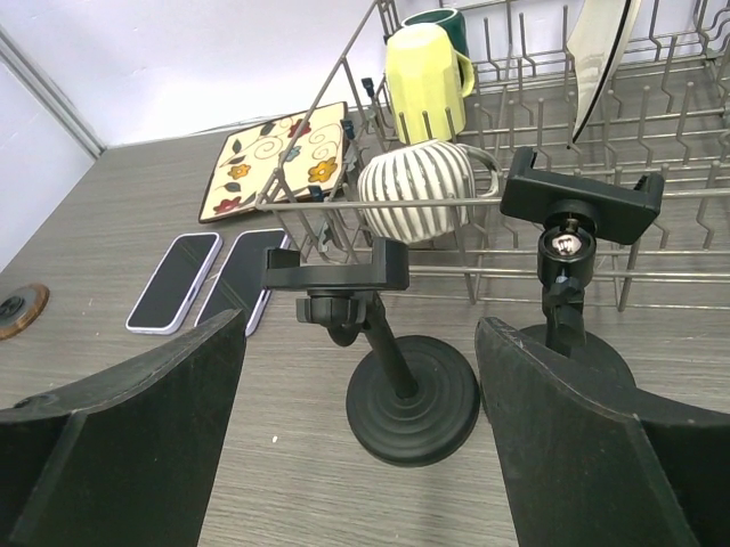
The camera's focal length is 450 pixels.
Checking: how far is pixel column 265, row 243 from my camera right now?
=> 54.4 centimetres
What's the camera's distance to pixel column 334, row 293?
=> 21.3 centimetres
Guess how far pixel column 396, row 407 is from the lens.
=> 36.0 centimetres
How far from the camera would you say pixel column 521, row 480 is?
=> 10.6 centimetres
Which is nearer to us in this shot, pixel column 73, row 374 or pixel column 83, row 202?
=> Pixel column 73, row 374
